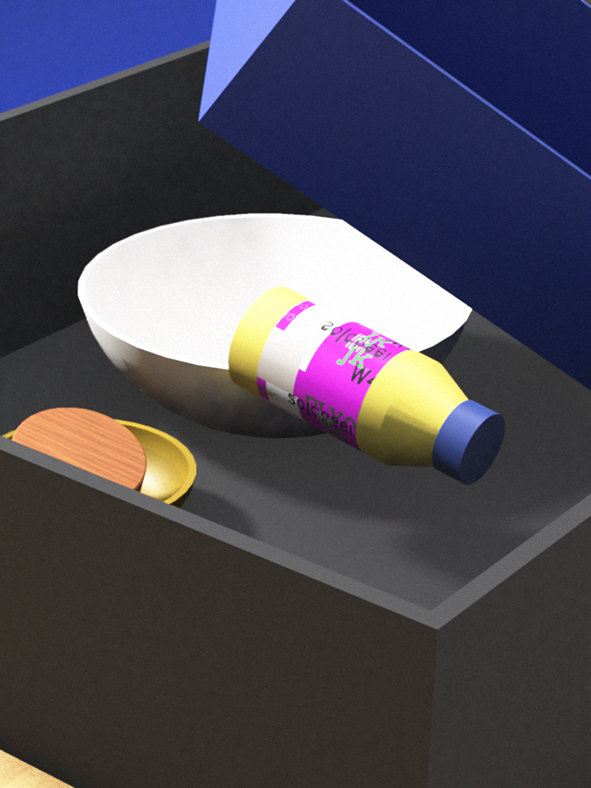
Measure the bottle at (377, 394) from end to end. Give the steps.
True span ≈ 11.5 cm
Opposite edges: (238, 323), (495, 456)
Span in pixels = sqrt((495 - 238)^2 + (456 - 323)^2) = 289 px
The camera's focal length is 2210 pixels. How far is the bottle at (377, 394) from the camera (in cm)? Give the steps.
Distance from the camera = focal length * true span / span in pixels = 2210 * 11.5 / 289 = 87.9 cm
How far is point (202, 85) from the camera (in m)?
1.11
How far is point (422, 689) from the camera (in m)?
0.64
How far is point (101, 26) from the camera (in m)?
4.16
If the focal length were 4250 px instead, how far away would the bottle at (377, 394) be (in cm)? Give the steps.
Distance from the camera = focal length * true span / span in pixels = 4250 * 11.5 / 289 = 169.1 cm
